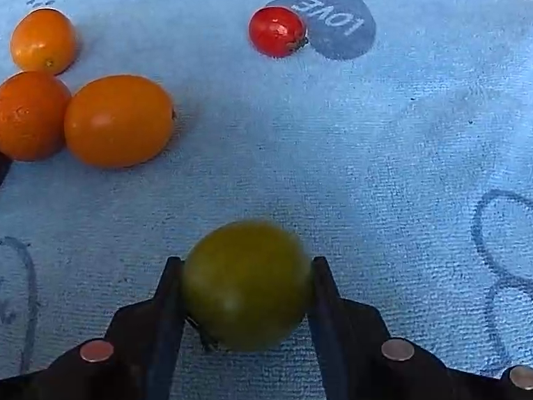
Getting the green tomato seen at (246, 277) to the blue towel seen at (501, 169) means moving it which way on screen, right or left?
right
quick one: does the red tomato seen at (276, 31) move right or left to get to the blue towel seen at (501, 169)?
right
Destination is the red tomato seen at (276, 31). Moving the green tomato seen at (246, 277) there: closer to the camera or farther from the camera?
farther
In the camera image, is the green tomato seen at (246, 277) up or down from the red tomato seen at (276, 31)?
down
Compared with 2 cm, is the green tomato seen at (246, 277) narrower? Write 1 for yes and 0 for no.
0
